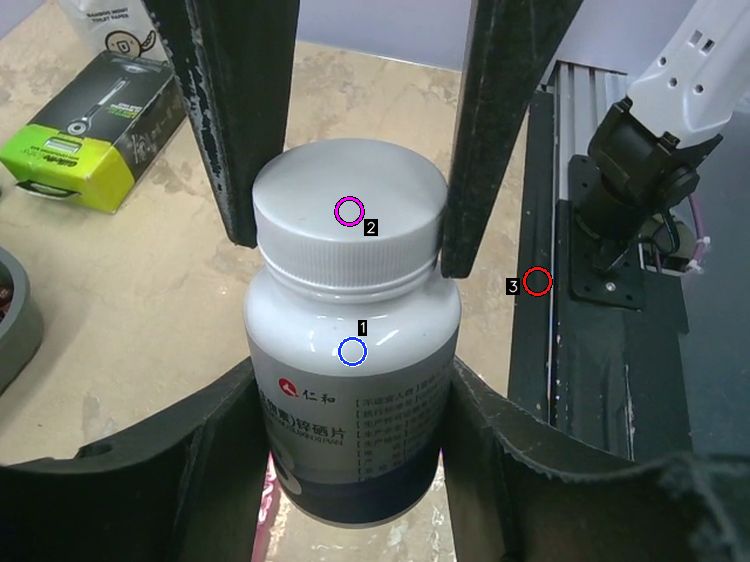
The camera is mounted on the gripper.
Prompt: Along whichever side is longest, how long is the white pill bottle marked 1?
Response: Best guess, 3.9 in.

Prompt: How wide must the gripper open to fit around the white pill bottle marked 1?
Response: It's about 1.8 in across.

